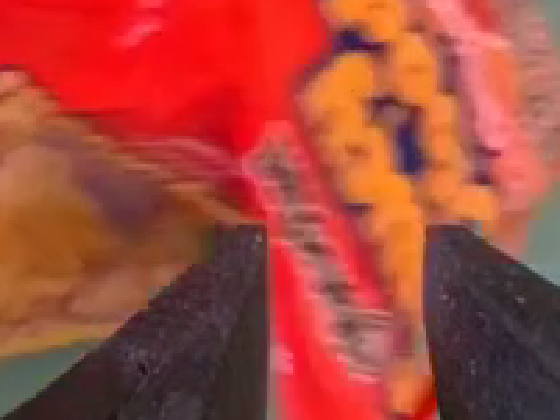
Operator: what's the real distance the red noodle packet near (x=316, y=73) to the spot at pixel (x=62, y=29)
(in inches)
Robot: Approximately 1.6 inches.
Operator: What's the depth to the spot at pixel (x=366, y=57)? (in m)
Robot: Its depth is about 0.150 metres.
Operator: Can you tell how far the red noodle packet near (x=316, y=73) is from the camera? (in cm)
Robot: Estimated at 14.1 centimetres.
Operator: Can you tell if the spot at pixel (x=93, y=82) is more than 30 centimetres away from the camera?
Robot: nope
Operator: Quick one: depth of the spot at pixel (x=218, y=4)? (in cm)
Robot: Somewhere near 12.5 centimetres.
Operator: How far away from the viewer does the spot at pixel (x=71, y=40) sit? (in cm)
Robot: The spot at pixel (x=71, y=40) sits about 12.3 centimetres away.
